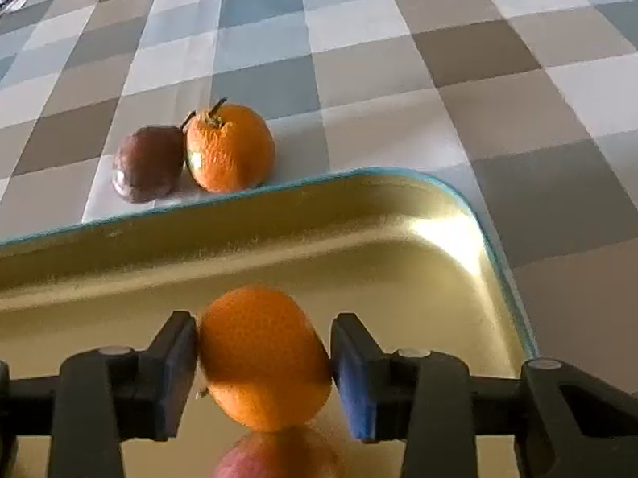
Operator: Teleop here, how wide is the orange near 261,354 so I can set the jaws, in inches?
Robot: The orange near 261,354: about 1.0 inches.
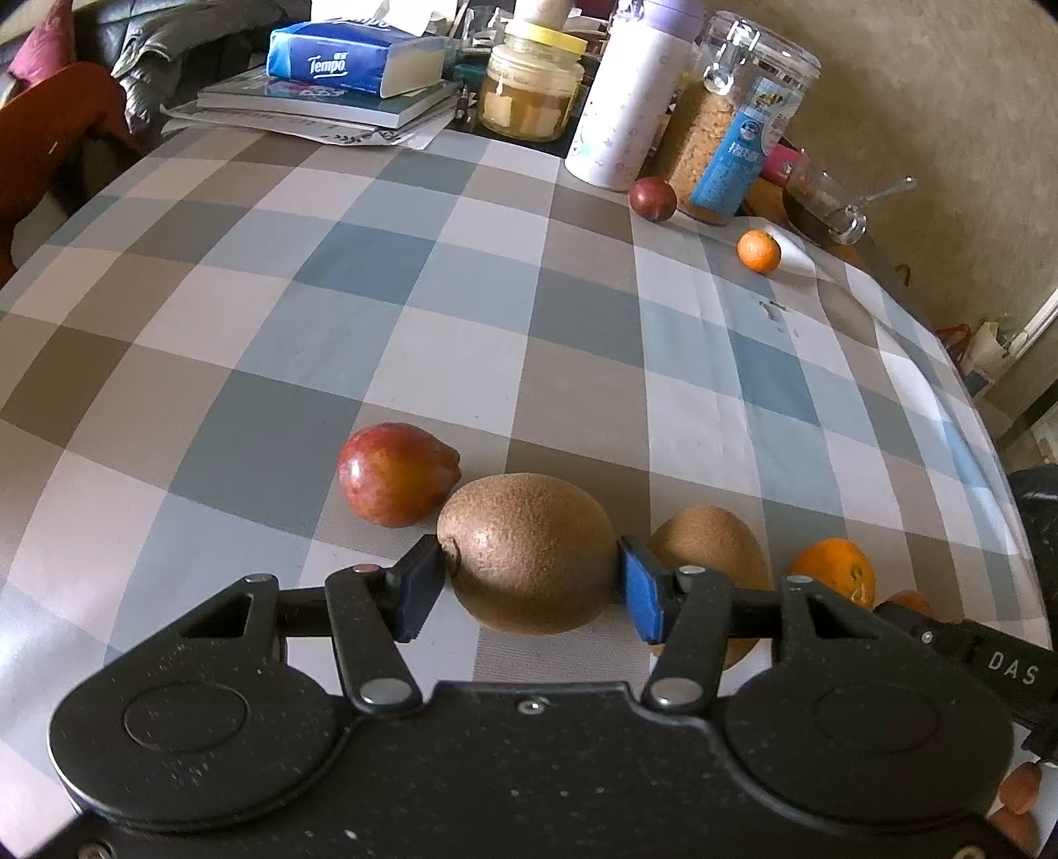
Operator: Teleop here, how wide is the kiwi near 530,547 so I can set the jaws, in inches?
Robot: The kiwi near 530,547: about 1.8 inches.
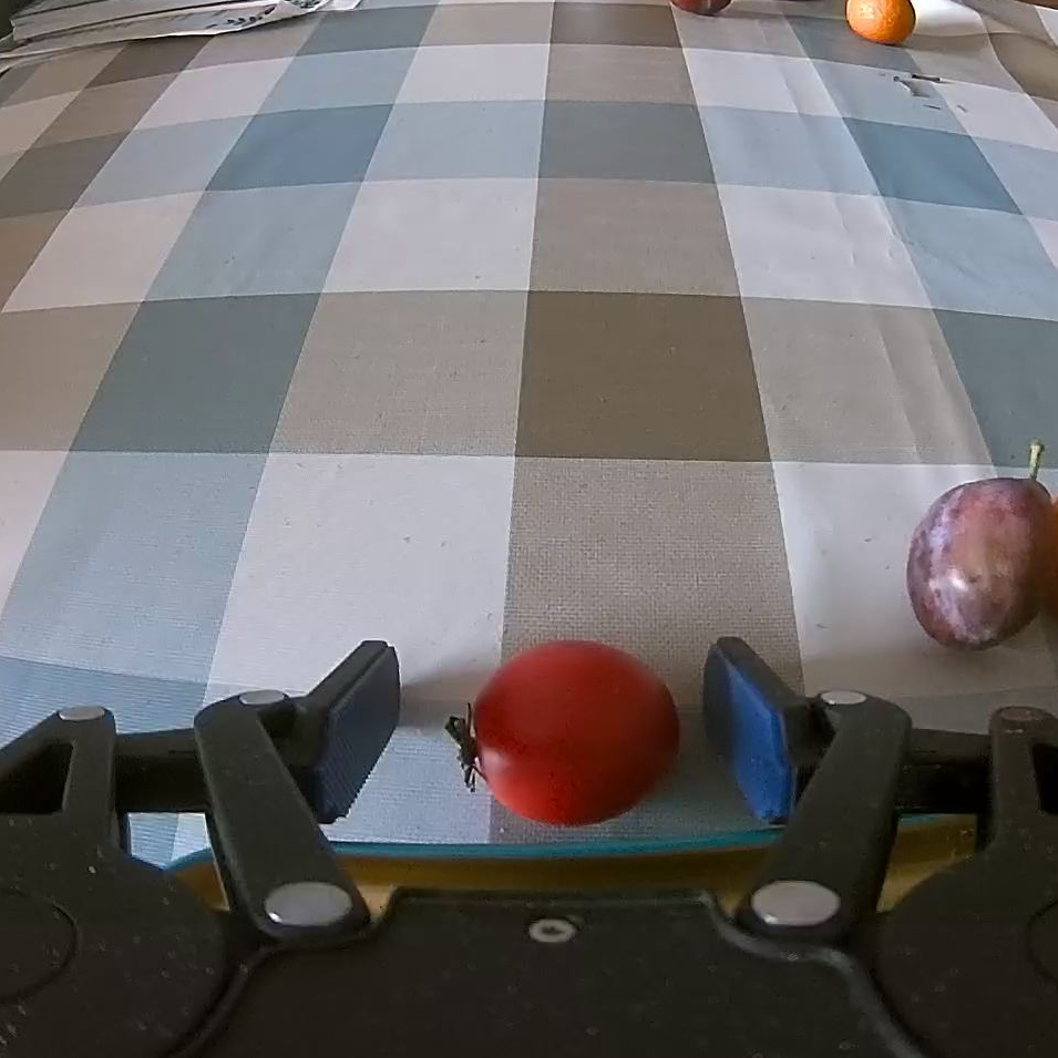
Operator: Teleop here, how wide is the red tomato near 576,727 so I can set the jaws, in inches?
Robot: The red tomato near 576,727: about 1.4 inches.
